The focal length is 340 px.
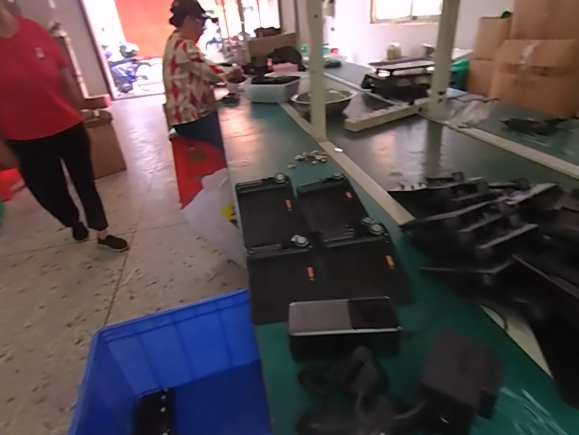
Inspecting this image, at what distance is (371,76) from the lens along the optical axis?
1.703 meters

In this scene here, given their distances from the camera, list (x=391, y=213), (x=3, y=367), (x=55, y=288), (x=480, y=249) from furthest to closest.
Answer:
1. (x=55, y=288)
2. (x=3, y=367)
3. (x=391, y=213)
4. (x=480, y=249)

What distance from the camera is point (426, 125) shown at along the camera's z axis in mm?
1291

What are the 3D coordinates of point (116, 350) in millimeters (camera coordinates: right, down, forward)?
(-550, 422, 1063)

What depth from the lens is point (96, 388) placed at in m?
1.059

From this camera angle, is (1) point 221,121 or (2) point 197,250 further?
(2) point 197,250

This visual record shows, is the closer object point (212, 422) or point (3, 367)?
point (212, 422)

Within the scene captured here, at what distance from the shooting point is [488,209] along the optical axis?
571 mm

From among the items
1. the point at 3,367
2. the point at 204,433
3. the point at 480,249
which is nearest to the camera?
the point at 480,249

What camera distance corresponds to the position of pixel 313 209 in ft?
2.117

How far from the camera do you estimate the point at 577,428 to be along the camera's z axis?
32.3cm

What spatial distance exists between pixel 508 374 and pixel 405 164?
652 mm

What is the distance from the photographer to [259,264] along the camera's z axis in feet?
1.753

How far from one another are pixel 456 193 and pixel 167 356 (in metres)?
1.026

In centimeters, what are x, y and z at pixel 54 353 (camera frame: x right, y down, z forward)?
(-103.6, 60.0, 147.1)

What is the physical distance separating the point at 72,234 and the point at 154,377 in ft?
5.659

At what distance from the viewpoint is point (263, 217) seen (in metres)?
0.656

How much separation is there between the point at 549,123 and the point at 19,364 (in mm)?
2204

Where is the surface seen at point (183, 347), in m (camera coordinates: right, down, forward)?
(-0.366, 0.446, 1.156)

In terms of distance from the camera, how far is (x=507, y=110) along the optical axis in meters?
1.262

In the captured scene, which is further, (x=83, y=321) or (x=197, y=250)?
(x=197, y=250)

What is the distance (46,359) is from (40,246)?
1.238 metres

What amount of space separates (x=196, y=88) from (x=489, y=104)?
184.9 centimetres
